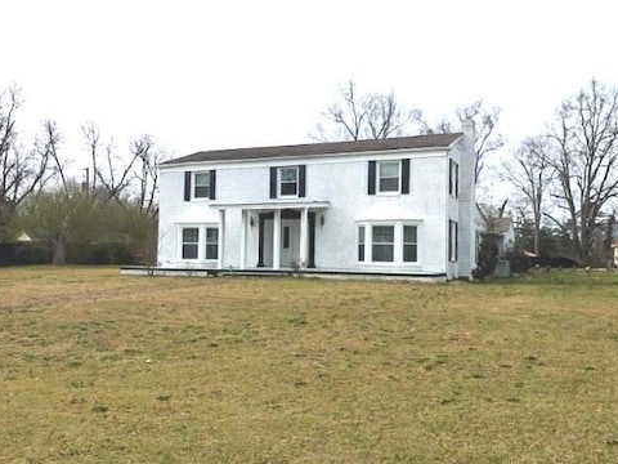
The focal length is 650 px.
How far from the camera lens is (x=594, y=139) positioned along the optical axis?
46.3 meters

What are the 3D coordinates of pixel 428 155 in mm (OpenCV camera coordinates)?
(4281, -2753, 23405)

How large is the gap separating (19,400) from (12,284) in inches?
640

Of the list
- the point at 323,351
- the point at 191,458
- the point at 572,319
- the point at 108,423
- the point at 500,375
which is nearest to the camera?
the point at 191,458

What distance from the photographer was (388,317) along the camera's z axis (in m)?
11.9

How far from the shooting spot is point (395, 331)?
1026 cm

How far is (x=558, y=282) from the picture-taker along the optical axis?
2302 cm

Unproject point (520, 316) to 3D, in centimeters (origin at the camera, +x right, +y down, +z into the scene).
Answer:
(393, 157, 1206)

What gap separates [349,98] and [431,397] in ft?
152

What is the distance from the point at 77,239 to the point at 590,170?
1388 inches

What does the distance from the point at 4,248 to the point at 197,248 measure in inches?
661

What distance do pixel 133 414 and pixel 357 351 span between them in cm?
376

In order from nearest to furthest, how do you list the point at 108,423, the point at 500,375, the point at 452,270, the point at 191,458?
the point at 191,458
the point at 108,423
the point at 500,375
the point at 452,270

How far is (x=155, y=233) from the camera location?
122ft

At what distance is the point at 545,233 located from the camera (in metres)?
54.5

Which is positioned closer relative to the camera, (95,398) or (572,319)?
(95,398)

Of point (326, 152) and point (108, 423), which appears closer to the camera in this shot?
point (108, 423)

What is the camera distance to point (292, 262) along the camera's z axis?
82.6 ft

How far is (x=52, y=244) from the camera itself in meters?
38.6

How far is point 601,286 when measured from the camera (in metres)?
20.7

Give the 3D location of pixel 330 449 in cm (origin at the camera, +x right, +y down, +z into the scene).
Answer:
(15, 149, 451)

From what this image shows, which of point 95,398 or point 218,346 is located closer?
point 95,398

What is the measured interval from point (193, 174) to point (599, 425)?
80.6 ft
